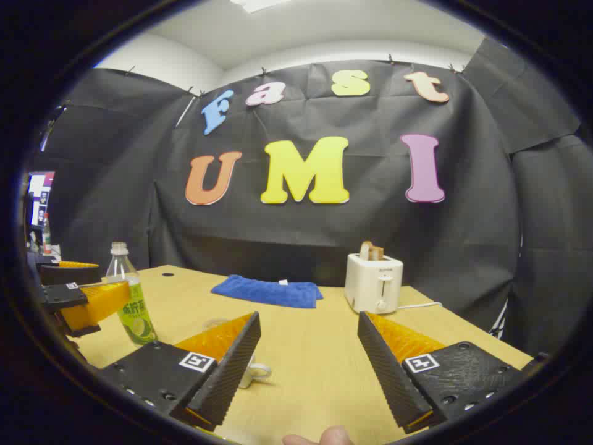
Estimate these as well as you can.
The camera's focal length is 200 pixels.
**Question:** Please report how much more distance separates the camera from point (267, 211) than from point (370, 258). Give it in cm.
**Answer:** 26.4

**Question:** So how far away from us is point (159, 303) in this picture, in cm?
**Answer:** 42.4

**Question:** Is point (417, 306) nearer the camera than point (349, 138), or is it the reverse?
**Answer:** point (417, 306)

